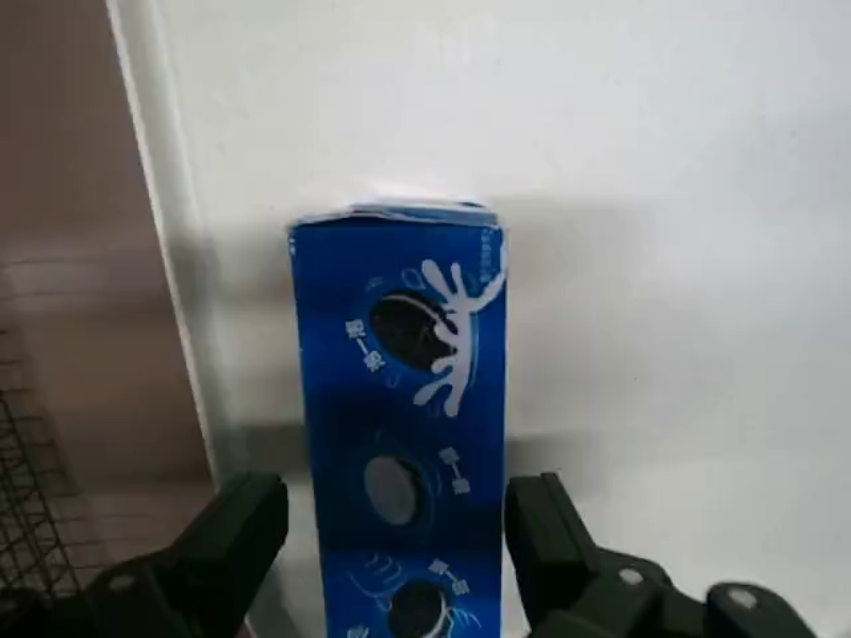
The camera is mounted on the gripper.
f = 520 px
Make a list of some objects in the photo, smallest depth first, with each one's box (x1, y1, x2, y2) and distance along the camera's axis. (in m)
1. blue cardboard box: [290, 203, 505, 638]; 0.127 m
2. black wire basket: [0, 330, 80, 603]; 0.225 m

